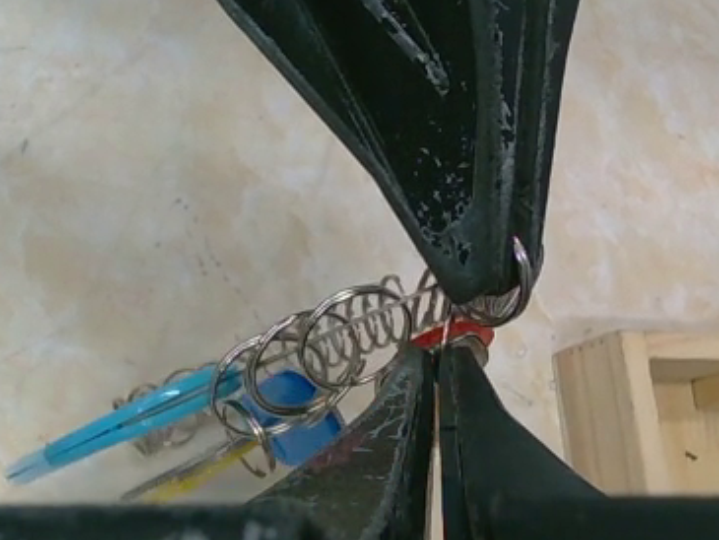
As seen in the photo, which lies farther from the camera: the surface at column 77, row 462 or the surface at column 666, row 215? surface at column 666, row 215
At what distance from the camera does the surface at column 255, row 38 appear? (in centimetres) 14.3
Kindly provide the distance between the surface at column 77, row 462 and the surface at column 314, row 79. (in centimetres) 19.4
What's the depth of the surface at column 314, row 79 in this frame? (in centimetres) 14.0
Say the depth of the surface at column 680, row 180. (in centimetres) 47.5
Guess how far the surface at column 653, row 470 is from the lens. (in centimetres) 32.1
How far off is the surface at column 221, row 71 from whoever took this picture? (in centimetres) 35.6
